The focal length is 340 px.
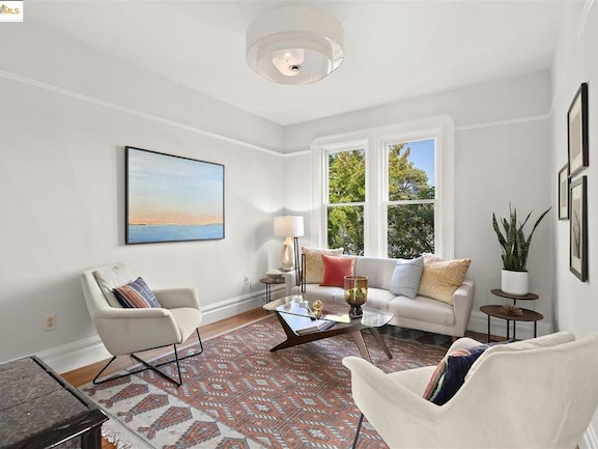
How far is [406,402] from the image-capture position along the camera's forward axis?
127 centimetres

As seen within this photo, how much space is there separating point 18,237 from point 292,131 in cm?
362

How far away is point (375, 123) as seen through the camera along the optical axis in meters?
4.37

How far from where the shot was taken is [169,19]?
2.48 m

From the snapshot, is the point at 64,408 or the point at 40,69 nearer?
the point at 64,408

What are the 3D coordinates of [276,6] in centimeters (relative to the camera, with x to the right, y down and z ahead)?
(-16, -148, 234)

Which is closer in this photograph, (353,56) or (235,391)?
(235,391)

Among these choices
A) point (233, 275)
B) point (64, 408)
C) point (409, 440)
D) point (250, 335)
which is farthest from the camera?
point (233, 275)

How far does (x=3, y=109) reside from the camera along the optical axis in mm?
2381

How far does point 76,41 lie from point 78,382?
8.76 ft

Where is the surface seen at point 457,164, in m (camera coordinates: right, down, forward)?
(1.74, -0.66, 3.85)

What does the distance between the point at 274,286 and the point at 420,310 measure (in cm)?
217

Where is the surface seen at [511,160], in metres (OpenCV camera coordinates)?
(2.16, -0.65, 3.57)

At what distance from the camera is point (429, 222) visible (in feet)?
13.5

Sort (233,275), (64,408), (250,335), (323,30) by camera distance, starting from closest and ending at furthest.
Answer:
(64,408) → (323,30) → (250,335) → (233,275)

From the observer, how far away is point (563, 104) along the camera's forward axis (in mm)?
2687

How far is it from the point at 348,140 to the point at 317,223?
1.20 meters

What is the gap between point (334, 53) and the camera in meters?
2.47

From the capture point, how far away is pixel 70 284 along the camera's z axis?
2734 millimetres

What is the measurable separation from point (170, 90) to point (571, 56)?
10.9ft

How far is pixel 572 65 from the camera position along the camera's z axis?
7.44 feet

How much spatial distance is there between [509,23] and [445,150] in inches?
57.3

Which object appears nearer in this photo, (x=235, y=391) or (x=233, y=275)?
(x=235, y=391)
